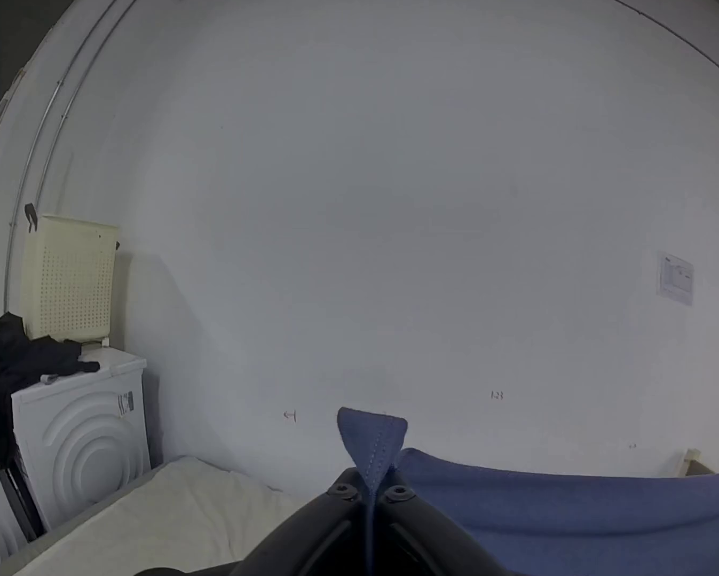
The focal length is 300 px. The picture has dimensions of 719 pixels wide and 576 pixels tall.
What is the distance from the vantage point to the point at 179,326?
1060 millimetres

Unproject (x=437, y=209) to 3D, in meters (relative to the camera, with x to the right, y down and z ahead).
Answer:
(0.234, -0.245, 0.894)

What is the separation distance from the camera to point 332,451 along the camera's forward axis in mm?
906

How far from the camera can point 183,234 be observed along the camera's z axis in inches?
42.46

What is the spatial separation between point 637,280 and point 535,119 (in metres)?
0.649

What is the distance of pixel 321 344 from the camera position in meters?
0.938

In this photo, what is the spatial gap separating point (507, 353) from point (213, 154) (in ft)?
4.225

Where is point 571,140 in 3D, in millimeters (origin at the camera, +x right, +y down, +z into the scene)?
(709, -543, 815)

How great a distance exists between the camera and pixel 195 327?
3.417 feet

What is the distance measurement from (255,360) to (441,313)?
63.2 centimetres

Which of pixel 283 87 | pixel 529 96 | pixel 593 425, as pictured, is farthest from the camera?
pixel 283 87

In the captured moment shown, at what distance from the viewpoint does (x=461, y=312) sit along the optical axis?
86.2 cm

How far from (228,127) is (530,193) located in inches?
44.58

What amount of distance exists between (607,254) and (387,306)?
756 millimetres

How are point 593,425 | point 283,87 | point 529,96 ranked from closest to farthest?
point 593,425 < point 529,96 < point 283,87

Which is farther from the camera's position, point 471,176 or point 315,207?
point 315,207

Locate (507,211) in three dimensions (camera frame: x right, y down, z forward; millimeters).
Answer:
(448, -247, 852)

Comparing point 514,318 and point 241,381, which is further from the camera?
point 241,381

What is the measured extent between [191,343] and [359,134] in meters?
0.957

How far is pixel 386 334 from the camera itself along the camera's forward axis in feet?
2.956

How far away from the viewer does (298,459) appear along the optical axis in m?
0.927

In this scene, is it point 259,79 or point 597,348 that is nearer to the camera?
point 597,348

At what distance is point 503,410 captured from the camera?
812mm
